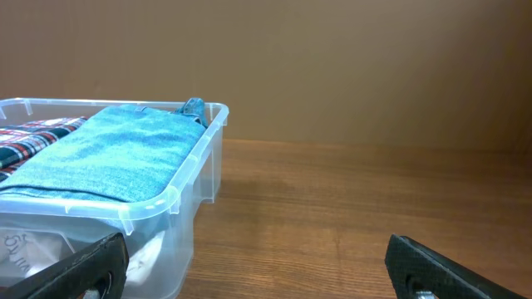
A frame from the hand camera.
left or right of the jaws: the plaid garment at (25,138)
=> left
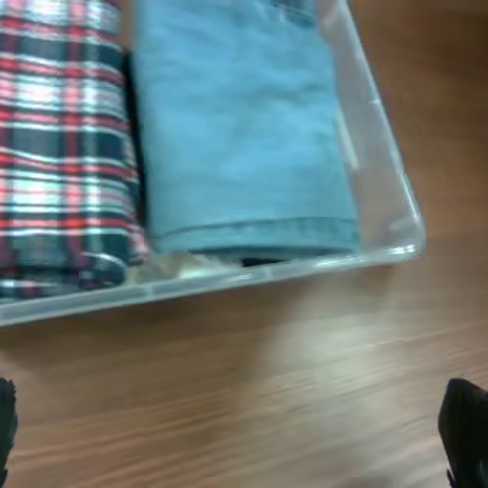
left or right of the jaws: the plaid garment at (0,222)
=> left
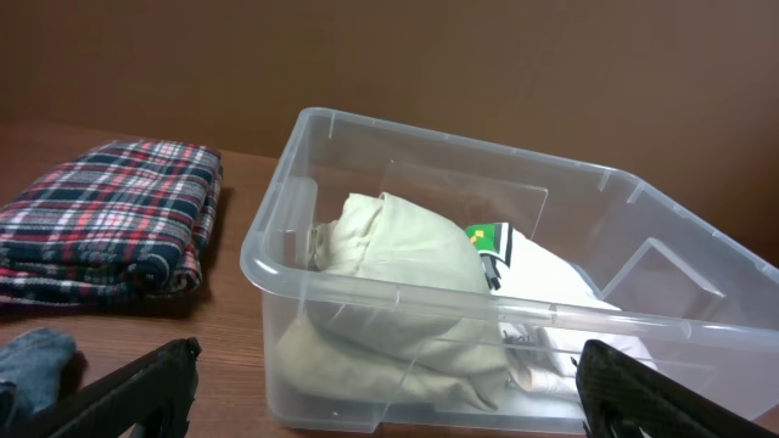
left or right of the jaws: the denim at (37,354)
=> left
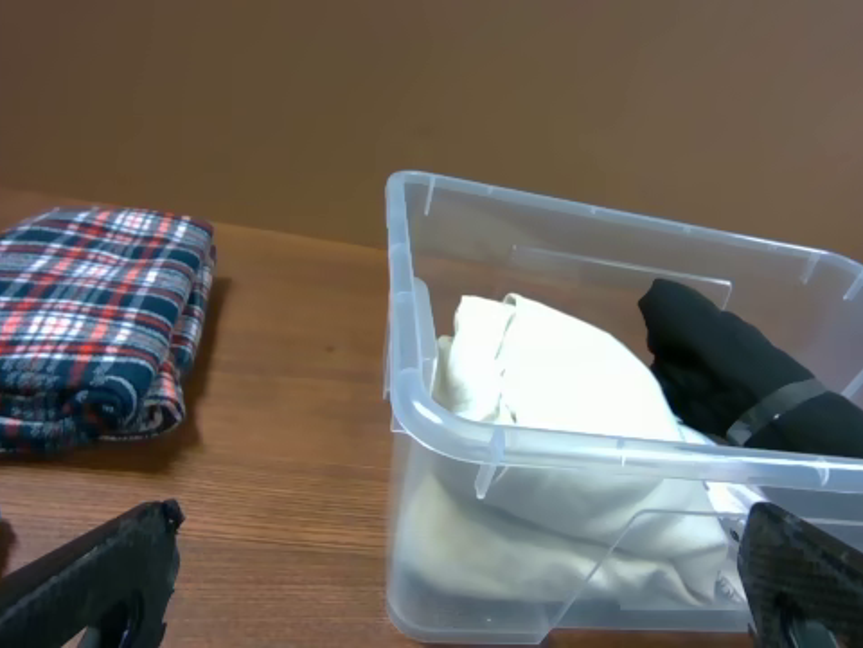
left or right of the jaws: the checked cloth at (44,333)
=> left
